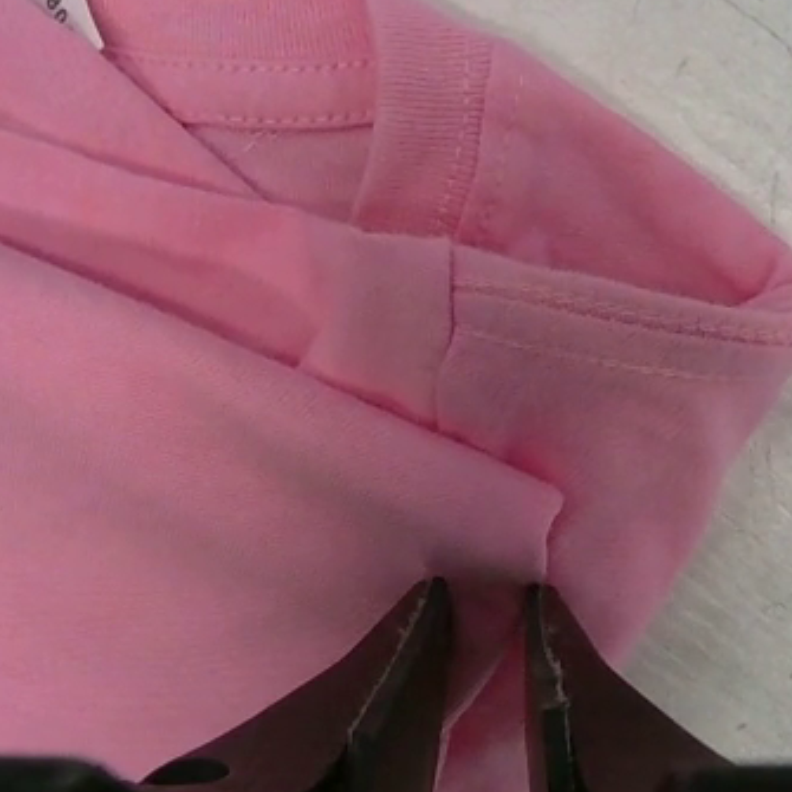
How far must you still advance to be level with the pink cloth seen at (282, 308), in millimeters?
37 millimeters.
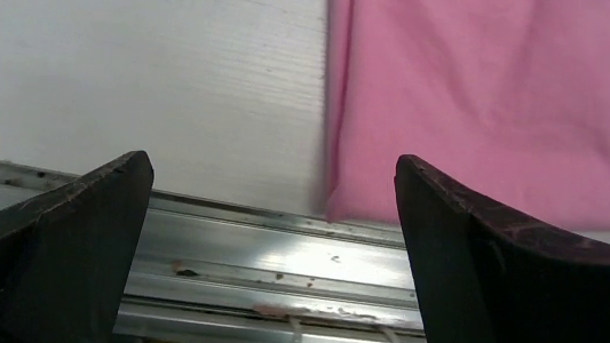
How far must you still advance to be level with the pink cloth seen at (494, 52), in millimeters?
84 millimeters.
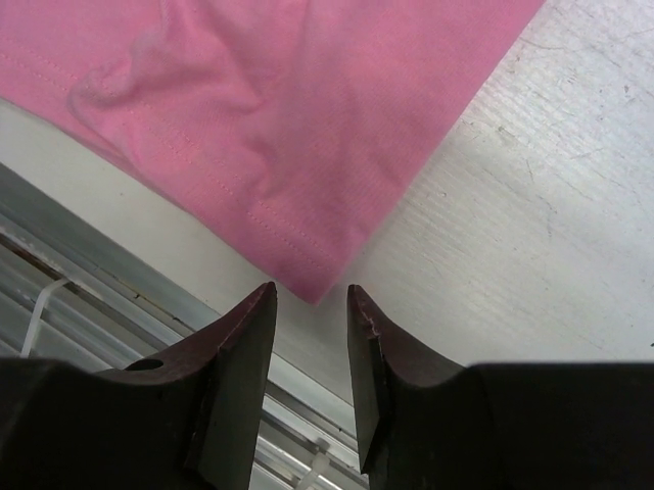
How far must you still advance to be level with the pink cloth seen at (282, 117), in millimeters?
48 millimeters.
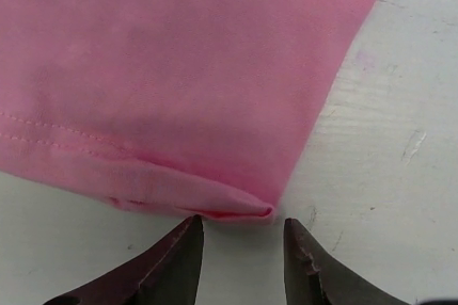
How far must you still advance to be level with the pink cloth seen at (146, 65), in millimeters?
27 millimeters.
